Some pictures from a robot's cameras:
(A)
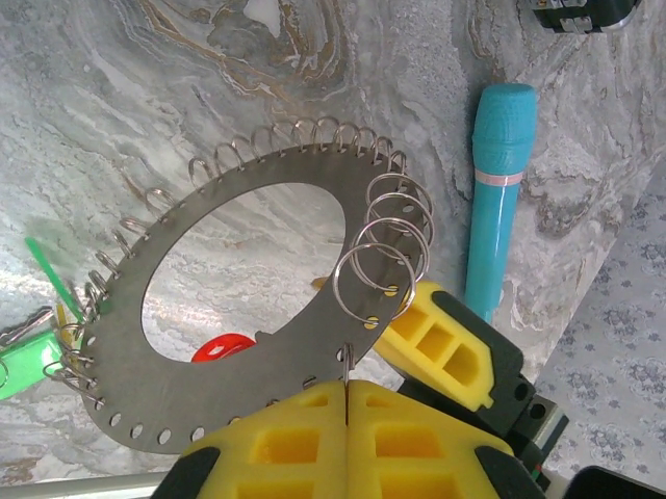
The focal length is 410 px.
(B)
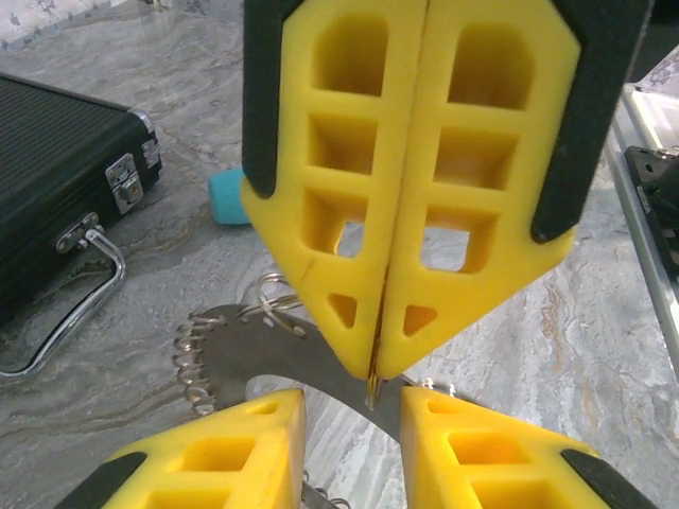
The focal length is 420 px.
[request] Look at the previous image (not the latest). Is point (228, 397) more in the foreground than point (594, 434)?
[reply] Yep.
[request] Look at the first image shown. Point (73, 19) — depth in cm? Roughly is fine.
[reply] Close to 17 centimeters.
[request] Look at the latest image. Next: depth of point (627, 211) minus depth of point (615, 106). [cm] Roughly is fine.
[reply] Roughly 36 centimeters farther from the camera.
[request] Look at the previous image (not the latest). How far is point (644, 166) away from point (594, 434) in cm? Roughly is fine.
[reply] Approximately 39 centimeters.
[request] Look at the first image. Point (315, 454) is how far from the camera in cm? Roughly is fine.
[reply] 7 centimeters from the camera.
